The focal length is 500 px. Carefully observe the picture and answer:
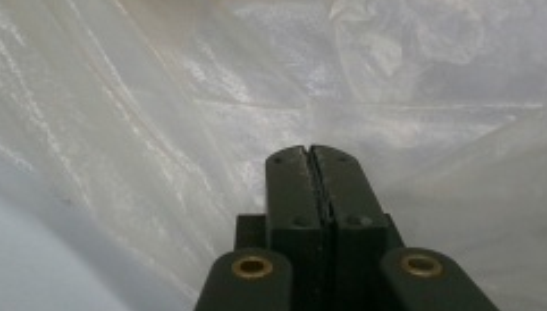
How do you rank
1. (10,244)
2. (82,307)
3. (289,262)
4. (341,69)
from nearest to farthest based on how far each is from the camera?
(289,262) < (82,307) < (10,244) < (341,69)

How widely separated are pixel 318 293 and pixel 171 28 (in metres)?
0.108

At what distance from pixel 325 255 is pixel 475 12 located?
0.110 metres

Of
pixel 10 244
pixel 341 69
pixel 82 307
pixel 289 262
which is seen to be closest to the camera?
pixel 289 262

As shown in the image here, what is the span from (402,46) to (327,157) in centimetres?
6.4

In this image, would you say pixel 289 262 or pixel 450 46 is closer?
pixel 289 262

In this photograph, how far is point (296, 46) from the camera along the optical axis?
0.146 meters

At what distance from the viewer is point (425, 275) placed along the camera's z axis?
69 mm

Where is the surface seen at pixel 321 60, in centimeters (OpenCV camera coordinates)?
(1.4, -2.7, 14.3)

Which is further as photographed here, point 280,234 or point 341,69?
point 341,69

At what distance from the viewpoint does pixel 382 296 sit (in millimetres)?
69

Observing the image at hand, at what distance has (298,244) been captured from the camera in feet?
0.248

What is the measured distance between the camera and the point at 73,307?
98 millimetres

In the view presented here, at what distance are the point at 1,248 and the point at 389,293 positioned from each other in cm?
9.3

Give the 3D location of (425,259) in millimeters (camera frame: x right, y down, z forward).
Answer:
(23, 16, 73)

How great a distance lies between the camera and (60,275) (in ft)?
0.335

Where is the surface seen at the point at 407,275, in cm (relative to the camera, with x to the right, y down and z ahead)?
(1.9, 1.7, 6.8)

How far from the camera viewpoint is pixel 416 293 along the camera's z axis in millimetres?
65

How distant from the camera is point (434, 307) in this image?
62 millimetres

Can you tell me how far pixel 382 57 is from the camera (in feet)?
0.464

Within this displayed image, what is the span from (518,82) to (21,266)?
135 mm

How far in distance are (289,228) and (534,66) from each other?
107 mm

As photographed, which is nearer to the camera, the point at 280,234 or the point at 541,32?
the point at 280,234
